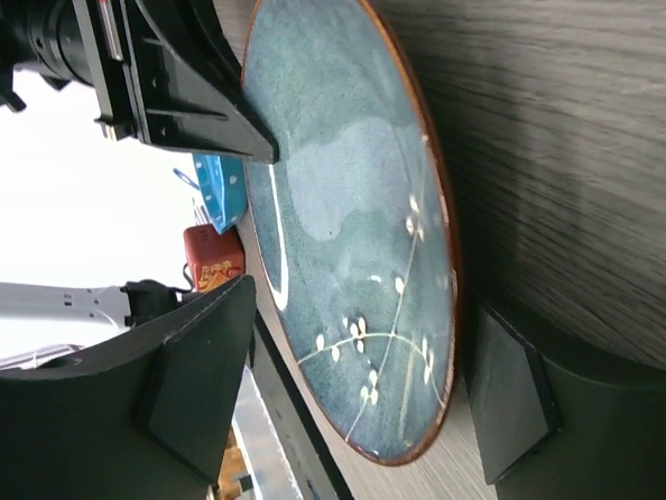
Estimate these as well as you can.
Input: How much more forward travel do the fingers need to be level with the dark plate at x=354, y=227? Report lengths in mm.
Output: 51 mm.
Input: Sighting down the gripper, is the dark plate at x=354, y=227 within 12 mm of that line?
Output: No.
